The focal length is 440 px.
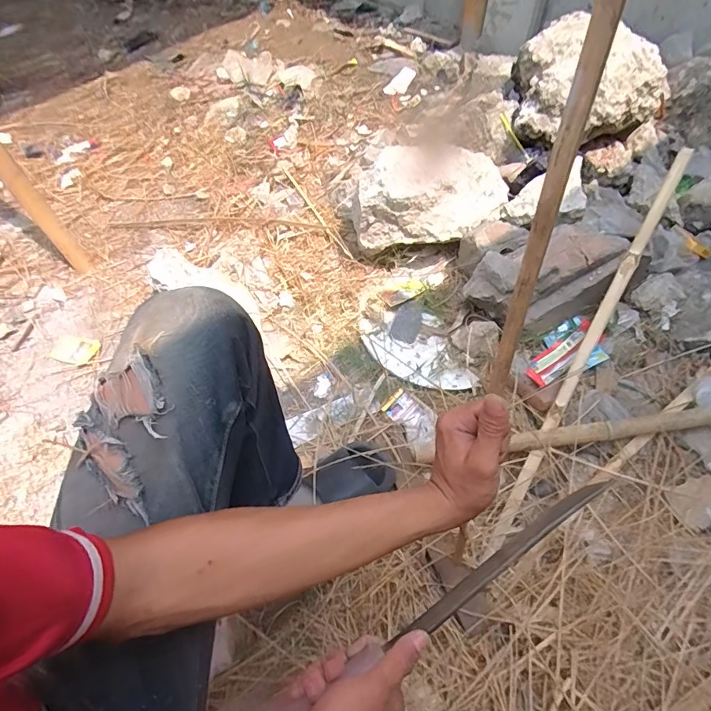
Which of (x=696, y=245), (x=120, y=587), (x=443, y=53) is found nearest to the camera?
(x=120, y=587)

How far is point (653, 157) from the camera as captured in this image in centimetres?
111.3

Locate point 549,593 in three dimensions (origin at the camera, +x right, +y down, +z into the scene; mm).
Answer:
(291, 357, 662)

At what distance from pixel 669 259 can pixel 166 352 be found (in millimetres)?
985

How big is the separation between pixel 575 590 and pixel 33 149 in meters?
1.779

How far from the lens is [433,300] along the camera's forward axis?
3.326 ft

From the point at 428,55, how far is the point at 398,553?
160.2 centimetres

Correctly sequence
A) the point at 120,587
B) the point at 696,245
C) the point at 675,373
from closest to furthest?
the point at 120,587, the point at 675,373, the point at 696,245

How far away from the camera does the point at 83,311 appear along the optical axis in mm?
1067

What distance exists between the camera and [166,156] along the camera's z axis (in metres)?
1.363

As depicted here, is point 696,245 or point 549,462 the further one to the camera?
point 696,245

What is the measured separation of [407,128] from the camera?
54.77 inches

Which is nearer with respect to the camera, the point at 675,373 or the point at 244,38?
the point at 675,373

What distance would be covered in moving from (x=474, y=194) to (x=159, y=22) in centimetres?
171.8

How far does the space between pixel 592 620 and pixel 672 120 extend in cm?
123.7

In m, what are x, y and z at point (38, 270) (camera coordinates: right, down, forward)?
(-0.810, -0.216, 1.126)

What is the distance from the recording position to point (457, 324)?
0.949 meters

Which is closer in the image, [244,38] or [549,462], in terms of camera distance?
[549,462]

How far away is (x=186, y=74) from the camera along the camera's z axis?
5.212ft

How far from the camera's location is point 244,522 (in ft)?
1.210

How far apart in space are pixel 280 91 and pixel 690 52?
3.839 ft

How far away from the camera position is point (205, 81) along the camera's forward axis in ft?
5.231

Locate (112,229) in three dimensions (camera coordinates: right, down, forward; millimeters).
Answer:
(-669, -347, 1212)
